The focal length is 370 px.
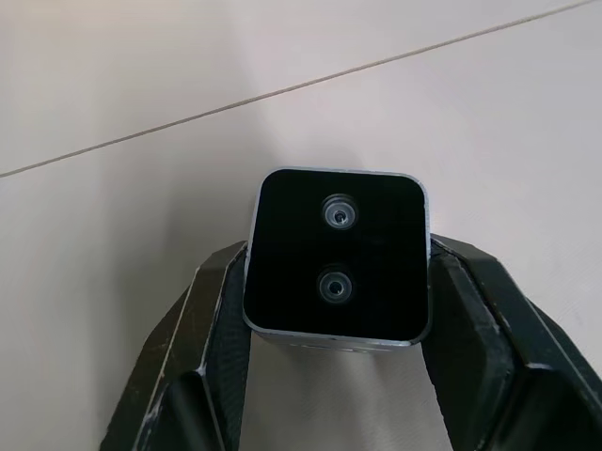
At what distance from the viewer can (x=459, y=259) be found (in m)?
0.078

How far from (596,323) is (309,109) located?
11.5 cm

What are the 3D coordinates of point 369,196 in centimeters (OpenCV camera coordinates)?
(1.8, -0.7, 9.0)

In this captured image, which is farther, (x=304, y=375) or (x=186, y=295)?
(x=304, y=375)

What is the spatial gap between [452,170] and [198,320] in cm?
9.8

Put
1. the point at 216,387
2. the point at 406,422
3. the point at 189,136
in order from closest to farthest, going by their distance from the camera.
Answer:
the point at 216,387 < the point at 406,422 < the point at 189,136

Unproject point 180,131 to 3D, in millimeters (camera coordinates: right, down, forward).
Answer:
(-44, -36, 141)

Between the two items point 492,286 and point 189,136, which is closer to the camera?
point 492,286

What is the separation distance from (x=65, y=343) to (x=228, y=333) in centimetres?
6.5

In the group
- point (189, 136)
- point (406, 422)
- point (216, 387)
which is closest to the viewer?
point (216, 387)

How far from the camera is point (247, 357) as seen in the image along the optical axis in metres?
0.084

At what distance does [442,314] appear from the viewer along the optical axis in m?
0.075

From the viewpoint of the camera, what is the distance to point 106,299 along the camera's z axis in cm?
11.0

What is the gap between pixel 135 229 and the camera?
122 mm

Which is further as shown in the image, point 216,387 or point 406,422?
point 406,422

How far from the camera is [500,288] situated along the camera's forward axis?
67 millimetres

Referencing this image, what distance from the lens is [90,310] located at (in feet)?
0.357

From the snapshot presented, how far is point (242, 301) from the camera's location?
8.1 cm

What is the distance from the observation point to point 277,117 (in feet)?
0.465

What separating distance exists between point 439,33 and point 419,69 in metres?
0.025

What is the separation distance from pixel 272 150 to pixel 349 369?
7.8cm

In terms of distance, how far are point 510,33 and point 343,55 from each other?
2.91 inches

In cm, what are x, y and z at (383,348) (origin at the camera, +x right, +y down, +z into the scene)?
(2.0, 2.8, 8.5)
